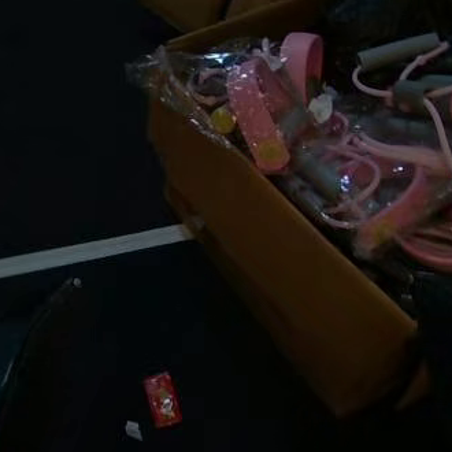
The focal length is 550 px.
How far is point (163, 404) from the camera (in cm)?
73.8
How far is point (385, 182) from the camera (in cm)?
57.9
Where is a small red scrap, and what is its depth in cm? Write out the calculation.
Position in the image: (159, 385)
Endpoints: (156, 376), (169, 424)
Apparent size = √((169 - 156)² + (424 - 376)²) = 50 px
True size ≈ 6.7 cm
Depth = focal length · true size / apparent size = 550 · 6.7 / 50 = 73.7 cm
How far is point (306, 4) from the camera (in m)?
0.78
